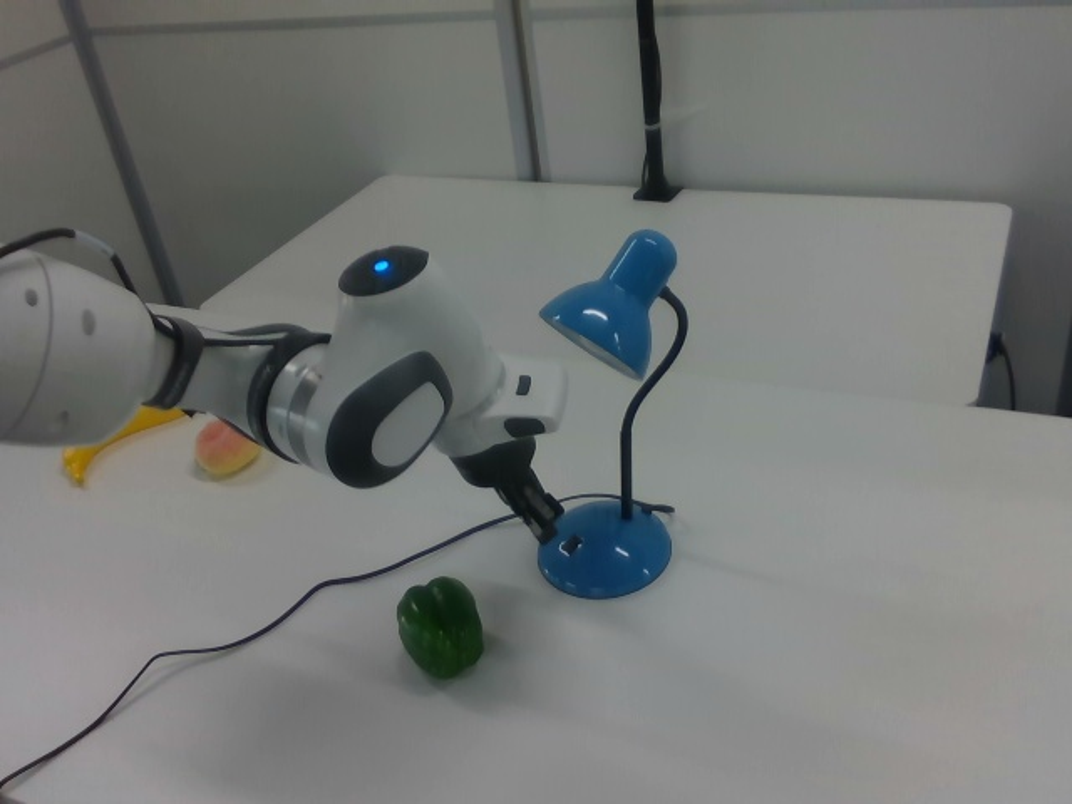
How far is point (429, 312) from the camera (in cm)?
74.5
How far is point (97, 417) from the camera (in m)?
0.57
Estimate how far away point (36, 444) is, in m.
0.56
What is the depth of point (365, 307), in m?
0.73
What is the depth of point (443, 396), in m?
0.76
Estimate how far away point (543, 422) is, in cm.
81.4
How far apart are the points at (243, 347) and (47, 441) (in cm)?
22.8
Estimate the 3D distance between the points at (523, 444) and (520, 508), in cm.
8.4
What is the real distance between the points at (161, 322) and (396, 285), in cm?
16.5
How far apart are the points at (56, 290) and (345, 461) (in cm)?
23.9
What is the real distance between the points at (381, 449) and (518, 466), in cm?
17.6
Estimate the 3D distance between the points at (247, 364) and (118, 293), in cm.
20.1
